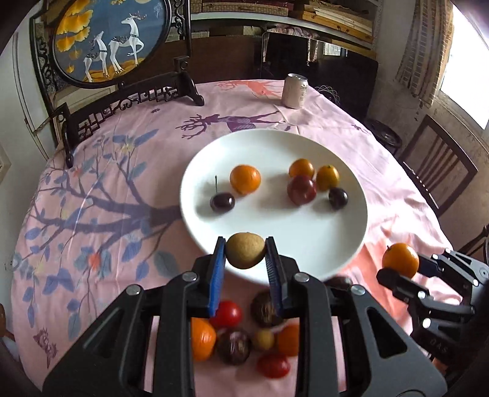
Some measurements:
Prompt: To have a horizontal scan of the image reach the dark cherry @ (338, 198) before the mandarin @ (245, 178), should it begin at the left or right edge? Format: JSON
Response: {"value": "right"}

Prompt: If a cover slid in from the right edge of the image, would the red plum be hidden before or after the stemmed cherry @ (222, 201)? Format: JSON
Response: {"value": "before"}

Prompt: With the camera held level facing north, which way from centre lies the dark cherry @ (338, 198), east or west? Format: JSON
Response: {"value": "east"}

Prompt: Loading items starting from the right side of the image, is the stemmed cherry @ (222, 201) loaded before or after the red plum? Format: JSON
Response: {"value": "after"}

